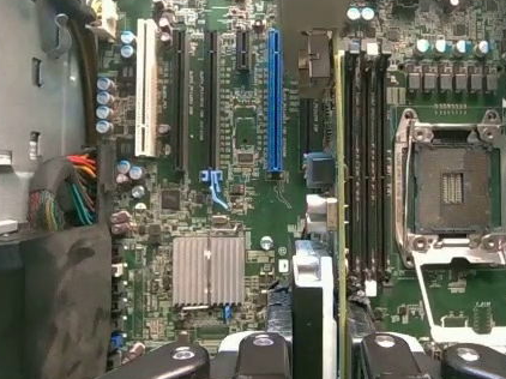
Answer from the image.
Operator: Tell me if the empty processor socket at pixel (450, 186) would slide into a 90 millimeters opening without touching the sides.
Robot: Yes
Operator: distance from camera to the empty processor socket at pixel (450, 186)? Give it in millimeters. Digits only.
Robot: 308
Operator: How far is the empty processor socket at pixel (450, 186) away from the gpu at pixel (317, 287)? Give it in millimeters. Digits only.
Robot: 211
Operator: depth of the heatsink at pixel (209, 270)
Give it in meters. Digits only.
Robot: 0.298
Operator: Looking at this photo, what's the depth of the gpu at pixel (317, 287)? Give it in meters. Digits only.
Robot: 0.122
